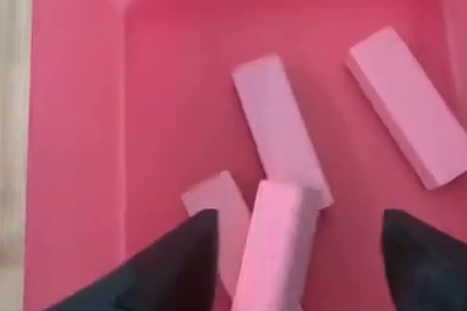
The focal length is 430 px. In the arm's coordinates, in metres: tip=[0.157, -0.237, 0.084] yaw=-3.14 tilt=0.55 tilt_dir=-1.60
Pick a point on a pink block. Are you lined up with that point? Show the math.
Pink block: pixel (269, 278)
Spot straight below the gripper: (287, 235)
Gap right in the picture ≈ -0.007 m
Gap up in the picture ≈ -0.017 m
Picture right, in the arm's axes = (cos(yaw), sin(yaw)) = (cos(-3.14), sin(-3.14)) = (-1.000, -0.002)
Picture up, in the arm's axes = (-sin(yaw), cos(yaw)) = (0.002, -1.000)
Move = gap right × picture right + gap up × picture up = -0.007 × (-1.000, -0.002) + (-0.017) × (0.002, -1.000) = (0.007, 0.017) m
Target = tip + move = (0.157, -0.237) + (0.007, 0.017) = (0.164, -0.220) m
Length of the move = √(0.007² + 0.017²) = 0.018 m
Lined up (within 0.02 m)? 0.018 < 0.02, so yes
